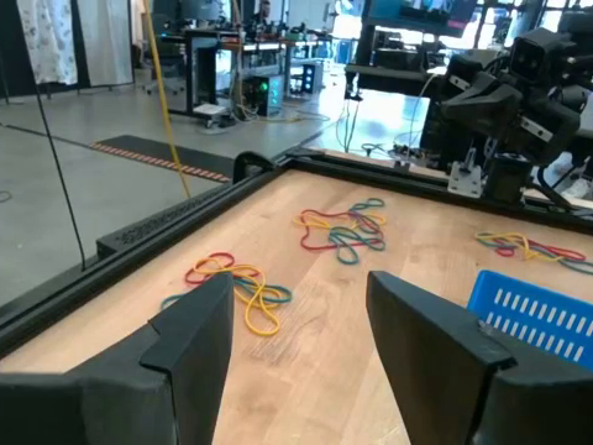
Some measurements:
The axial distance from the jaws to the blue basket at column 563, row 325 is 0.195 meters.
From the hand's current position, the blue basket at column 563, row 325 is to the right.
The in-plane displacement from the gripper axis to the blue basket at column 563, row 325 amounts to 0.247 meters right and 0.140 meters down.
